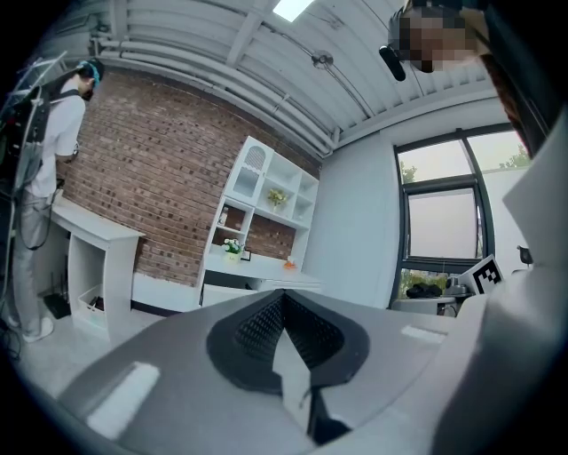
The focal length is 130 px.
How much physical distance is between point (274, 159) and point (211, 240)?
1.066 meters

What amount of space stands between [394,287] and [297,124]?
224.6 centimetres

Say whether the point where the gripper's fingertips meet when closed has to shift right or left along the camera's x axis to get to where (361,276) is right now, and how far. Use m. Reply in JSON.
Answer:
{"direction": "right", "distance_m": 0.791}

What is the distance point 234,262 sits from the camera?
3.141ft

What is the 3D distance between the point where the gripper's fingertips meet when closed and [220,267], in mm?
749

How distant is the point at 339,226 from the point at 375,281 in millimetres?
775

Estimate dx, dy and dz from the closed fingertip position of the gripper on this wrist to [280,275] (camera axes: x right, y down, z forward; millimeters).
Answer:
(-31, 374, 970)

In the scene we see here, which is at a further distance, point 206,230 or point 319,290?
point 206,230

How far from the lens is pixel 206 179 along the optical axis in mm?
1233

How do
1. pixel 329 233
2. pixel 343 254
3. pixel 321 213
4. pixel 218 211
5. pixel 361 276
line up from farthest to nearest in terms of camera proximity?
pixel 321 213 → pixel 329 233 → pixel 343 254 → pixel 361 276 → pixel 218 211

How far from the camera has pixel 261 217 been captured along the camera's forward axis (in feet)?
5.144

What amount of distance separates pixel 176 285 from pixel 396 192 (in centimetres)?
246.1

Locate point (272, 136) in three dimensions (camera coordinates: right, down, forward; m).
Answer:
(-0.152, -1.241, 1.694)

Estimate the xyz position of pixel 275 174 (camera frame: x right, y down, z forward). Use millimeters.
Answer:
(-100, -612, 1594)

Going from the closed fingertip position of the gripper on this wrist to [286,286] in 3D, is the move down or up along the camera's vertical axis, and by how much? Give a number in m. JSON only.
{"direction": "down", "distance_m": 0.397}

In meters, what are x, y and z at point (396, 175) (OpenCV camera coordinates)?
(1.344, -0.581, 1.269)

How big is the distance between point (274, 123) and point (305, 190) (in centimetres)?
104.4

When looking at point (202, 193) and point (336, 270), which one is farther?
point (336, 270)

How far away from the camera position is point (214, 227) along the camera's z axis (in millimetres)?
997

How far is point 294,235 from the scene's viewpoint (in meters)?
1.833

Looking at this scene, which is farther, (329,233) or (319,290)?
(329,233)

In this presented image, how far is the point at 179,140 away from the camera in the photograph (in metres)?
1.050

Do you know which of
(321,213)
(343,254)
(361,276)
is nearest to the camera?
(361,276)

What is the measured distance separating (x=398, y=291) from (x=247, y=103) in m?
2.789

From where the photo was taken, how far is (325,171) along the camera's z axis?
215.4 centimetres

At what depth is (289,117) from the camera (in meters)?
1.479

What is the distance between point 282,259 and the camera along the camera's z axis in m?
1.724
